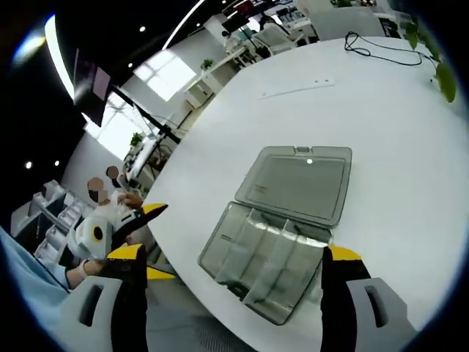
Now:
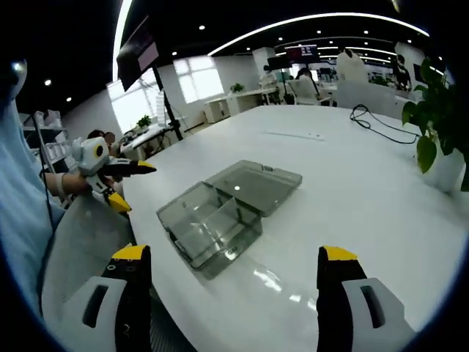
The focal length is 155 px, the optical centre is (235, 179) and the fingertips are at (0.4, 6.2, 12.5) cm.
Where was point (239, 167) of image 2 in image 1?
[264, 158]
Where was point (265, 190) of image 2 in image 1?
[312, 180]
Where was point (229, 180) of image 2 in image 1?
[260, 182]
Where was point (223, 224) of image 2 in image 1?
[286, 251]
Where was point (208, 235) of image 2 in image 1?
[275, 276]
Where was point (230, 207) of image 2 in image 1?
[286, 228]
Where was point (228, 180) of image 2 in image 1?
[260, 182]
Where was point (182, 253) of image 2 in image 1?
[257, 312]
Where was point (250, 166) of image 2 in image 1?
[278, 152]
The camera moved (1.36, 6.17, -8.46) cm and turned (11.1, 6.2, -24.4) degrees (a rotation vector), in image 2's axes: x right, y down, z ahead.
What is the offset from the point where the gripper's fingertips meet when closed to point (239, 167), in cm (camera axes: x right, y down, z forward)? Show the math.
Match in image 1: (264, 158)
Lens distortion: small
Without the rotation = (264, 158) rotated by (-11.1, -6.2, 24.4) degrees = (247, 198)
Shift in y = 198 - 167 = 31 px
Pixels from centre = 198 - 179 = 19 px
Depth = (focal length * move down - pixels from centre * move ahead) / shift = (155 * 6.17 - 19 * (-8.46)) / 31 = (956.35 - (-160.74)) / 31 = 1117.09 / 31 = 36.0 cm
Right of the camera = (x - centre x) * depth / focal length = (239 - 235) * 36.0 / 155 = 0.9 cm
Down from the camera = (y - centre y) * depth / focal length = (167 - 179) * 36.0 / 155 = -2.8 cm
From the fingertips = (right, down, depth) - fingertips = (0.9, -2.8, 36.0) - (0.4, 6.2, 12.5) = (0.5, -9.0, 23.5) cm
Between the fingers? no
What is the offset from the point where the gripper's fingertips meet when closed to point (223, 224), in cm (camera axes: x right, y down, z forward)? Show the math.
Match in image 1: (286, 251)
Lens distortion: too large to triangulate
Depth: about 23.8 cm
Right of the camera: about -1.8 cm
Down from the camera: about 7.1 cm
From the fingertips = (right, down, depth) - fingertips = (-1.8, 7.1, 23.8) - (0.4, 6.2, 12.5) = (-2.2, 0.9, 11.3) cm
Between the fingers? no
